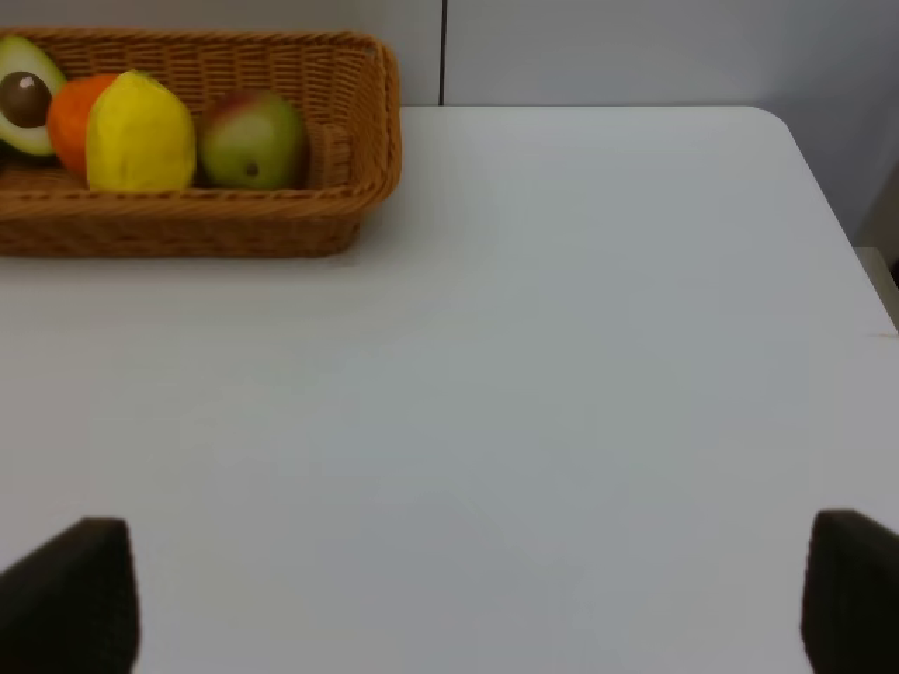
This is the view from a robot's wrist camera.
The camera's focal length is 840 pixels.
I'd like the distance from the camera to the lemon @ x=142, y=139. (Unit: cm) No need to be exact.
51 cm
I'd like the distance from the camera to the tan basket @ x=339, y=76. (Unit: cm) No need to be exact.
63 cm
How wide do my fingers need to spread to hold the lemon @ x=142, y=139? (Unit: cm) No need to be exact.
6 cm
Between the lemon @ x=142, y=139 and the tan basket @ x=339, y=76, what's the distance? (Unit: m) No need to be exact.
0.18 m
